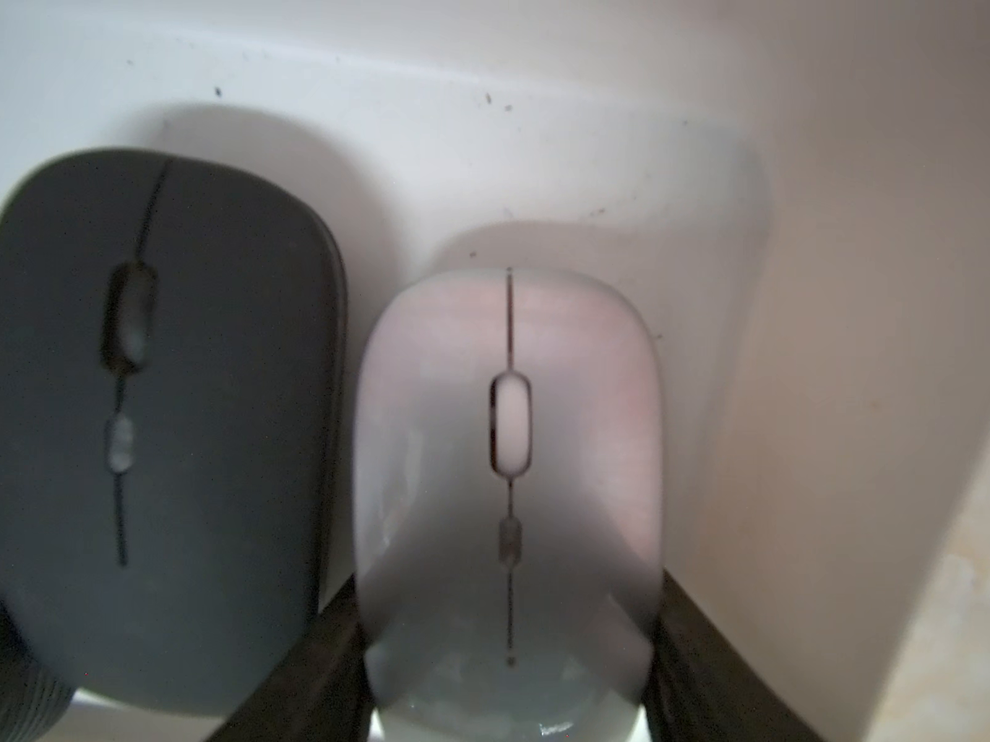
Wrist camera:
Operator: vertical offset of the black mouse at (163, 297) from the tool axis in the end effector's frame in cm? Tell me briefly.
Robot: 6.7cm up.
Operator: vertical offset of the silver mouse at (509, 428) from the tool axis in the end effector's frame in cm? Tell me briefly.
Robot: 4.8cm up.
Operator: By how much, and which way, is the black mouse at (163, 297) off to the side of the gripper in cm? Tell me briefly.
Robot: Should be 5.7cm left.
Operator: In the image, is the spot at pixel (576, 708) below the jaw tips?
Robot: Yes.
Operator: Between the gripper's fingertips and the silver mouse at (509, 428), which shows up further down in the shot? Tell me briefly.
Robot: The gripper's fingertips are further down in the shot.
